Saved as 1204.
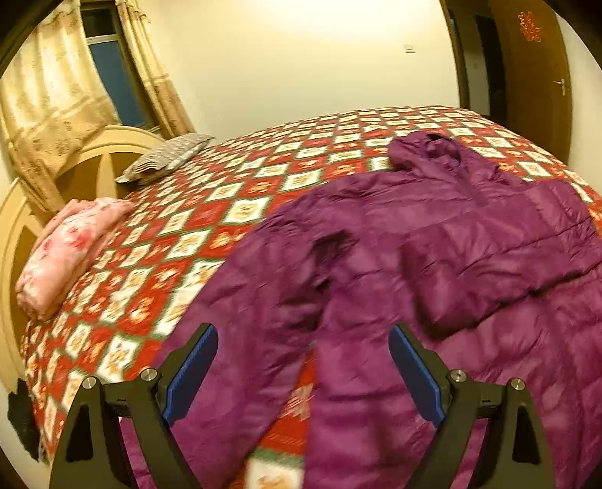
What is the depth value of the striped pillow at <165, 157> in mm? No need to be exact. About 1044 mm
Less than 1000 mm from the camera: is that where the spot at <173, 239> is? Yes
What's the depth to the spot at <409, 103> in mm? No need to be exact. About 1663 mm
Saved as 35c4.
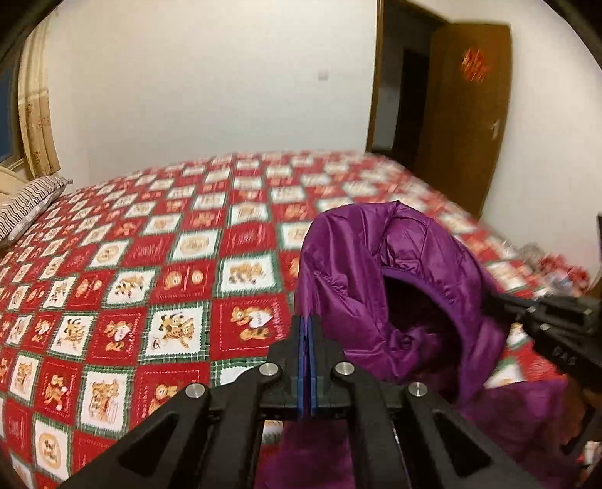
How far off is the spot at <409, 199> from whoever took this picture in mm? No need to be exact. About 560 mm
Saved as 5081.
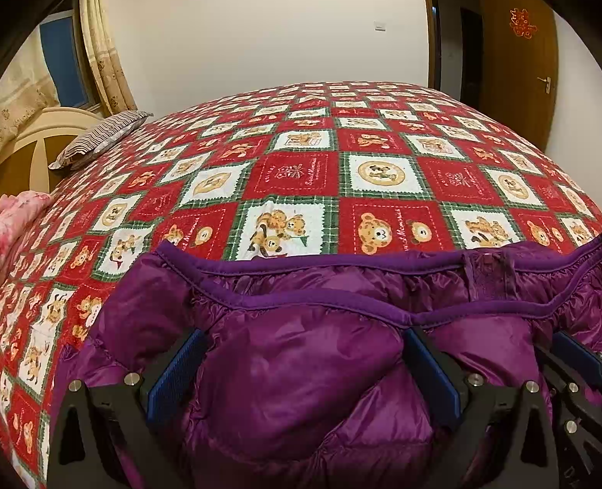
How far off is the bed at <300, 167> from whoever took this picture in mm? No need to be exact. About 249 mm
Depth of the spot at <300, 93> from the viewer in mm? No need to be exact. About 659 mm
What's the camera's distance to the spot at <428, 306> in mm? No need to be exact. About 101 mm
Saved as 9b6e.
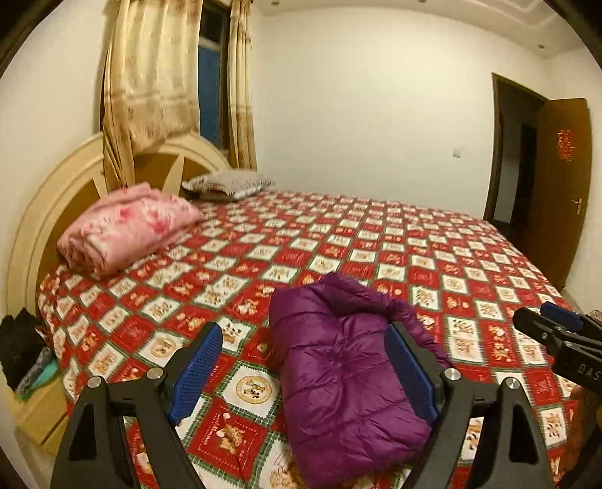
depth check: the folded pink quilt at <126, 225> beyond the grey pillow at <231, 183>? No
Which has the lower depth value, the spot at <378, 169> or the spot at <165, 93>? The spot at <165, 93>
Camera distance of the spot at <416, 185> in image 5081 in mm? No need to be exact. About 214 mm
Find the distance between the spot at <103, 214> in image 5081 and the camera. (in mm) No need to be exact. About 279 mm
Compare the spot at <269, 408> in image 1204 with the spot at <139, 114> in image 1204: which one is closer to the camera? The spot at <269, 408> in image 1204
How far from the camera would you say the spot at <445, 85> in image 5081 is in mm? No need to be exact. About 2586 mm
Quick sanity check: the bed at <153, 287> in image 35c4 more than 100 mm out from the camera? Yes
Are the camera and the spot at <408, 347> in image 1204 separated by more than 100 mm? No
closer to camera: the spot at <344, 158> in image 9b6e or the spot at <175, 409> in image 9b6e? The spot at <175, 409> in image 9b6e
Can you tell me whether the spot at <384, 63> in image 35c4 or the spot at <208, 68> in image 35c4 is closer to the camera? The spot at <208, 68> in image 35c4
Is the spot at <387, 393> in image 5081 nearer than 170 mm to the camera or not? Yes
